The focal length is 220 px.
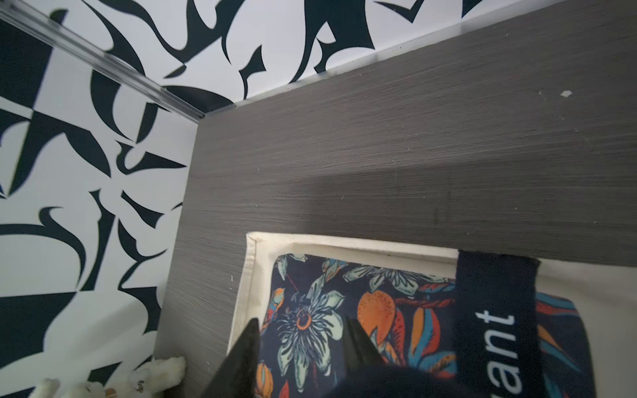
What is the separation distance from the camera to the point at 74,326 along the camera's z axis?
0.489 metres

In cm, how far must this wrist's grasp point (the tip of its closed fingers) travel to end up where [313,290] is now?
13.3

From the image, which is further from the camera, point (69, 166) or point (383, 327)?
point (69, 166)

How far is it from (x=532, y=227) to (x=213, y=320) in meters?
0.538

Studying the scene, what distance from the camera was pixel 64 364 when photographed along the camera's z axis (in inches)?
18.74

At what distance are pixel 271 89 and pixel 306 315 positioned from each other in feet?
1.568

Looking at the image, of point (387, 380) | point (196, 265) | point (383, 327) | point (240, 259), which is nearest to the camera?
point (387, 380)

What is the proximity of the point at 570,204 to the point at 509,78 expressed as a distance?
0.492 feet

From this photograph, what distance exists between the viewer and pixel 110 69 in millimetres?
519

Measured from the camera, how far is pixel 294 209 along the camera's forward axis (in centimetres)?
40.8

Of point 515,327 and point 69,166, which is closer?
point 515,327

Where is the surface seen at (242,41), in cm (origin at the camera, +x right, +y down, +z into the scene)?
(-12.4, -28.2, 42.5)

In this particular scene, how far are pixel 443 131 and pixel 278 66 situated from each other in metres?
0.343

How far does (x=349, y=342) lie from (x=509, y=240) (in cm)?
24.9

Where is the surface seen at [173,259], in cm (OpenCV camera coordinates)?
(-37.0, 15.2, 61.3)

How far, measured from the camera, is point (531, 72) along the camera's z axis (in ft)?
0.842

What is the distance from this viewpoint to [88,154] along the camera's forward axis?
0.506 m

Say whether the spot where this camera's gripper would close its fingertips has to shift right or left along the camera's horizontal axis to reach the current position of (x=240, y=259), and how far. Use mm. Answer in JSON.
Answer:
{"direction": "left", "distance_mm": 140}

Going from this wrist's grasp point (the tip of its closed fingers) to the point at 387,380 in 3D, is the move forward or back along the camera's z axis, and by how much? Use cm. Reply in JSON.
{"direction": "back", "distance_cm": 3.4}

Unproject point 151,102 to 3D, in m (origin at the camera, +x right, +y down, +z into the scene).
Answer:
(-0.427, -0.249, 0.609)

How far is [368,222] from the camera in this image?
326 millimetres

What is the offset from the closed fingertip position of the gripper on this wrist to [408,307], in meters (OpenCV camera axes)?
(0.074, 0.023, 0.070)

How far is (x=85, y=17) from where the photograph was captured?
41.9 centimetres

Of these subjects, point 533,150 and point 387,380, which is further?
point 533,150

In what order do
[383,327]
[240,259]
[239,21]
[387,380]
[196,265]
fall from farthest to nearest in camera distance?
[196,265]
[240,259]
[239,21]
[383,327]
[387,380]

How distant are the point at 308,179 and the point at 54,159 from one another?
1.734 ft

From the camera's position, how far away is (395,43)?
1.204 feet
